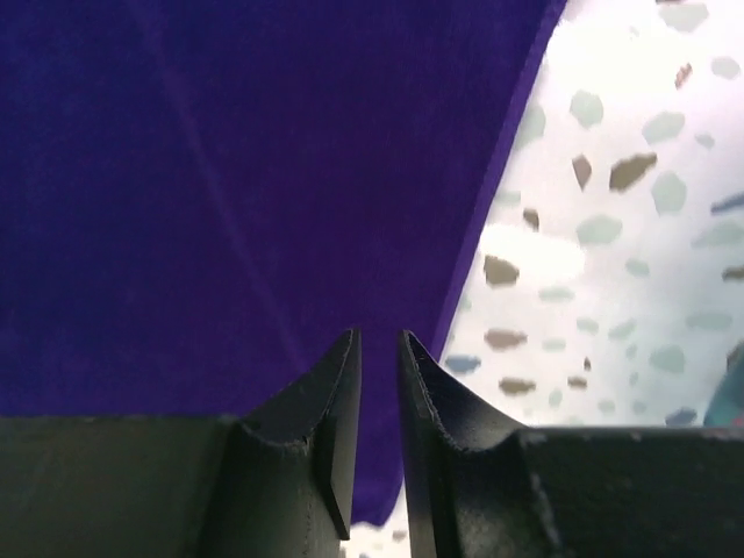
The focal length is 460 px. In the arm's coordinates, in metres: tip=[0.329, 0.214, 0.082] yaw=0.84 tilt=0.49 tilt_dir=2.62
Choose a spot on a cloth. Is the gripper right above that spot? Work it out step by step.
Cloth: at (241, 180)
Spot straight below the gripper: (395, 263)
Gap right in the picture ≈ -0.071 m
Gap up in the picture ≈ 0.039 m
Picture right, in the arm's axes = (cos(yaw), sin(yaw)) = (cos(0.84), sin(0.84)) = (0.667, 0.745)
Picture up, in the arm's axes = (-sin(yaw), cos(yaw)) = (-0.745, 0.667)
Move = gap right × picture right + gap up × picture up = -0.071 × (0.667, 0.745) + 0.039 × (-0.745, 0.667) = (-0.076, -0.027) m
Target = tip + move = (0.329, 0.214) + (-0.076, -0.027) = (0.253, 0.187) m
Length of the move = √((-0.076)² + (-0.027)²) = 0.081 m
Lined up (within 0.02 m)? 0.081 ≥ 0.02, so no
